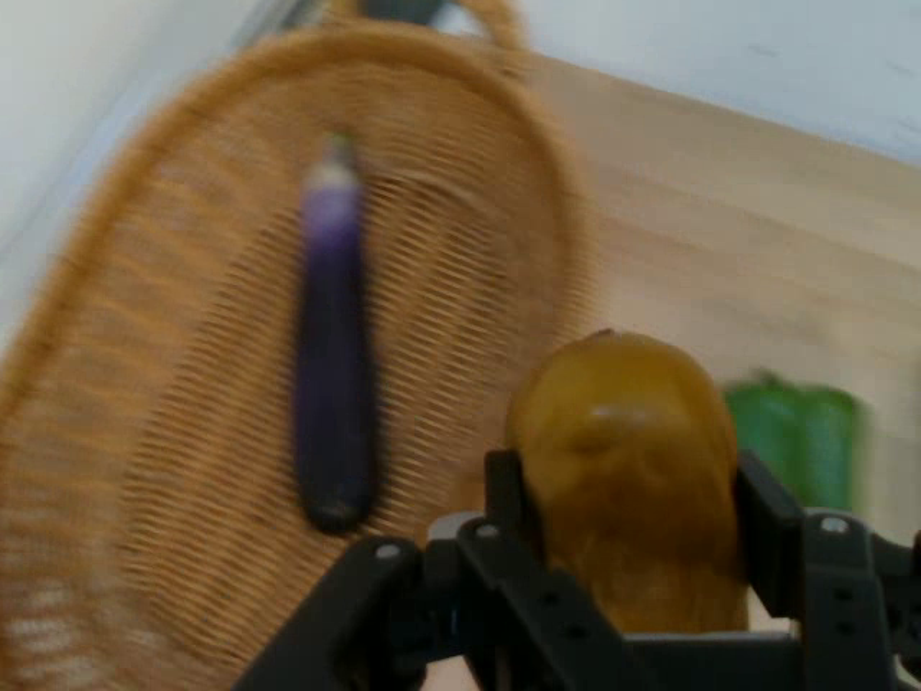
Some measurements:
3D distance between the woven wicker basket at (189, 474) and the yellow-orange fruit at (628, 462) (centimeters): 33.0
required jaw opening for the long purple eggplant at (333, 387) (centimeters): 3.6
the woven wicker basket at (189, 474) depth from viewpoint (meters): 0.441
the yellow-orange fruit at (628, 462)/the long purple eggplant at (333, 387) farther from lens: long purple eggplant
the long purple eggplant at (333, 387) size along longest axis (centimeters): 18.8
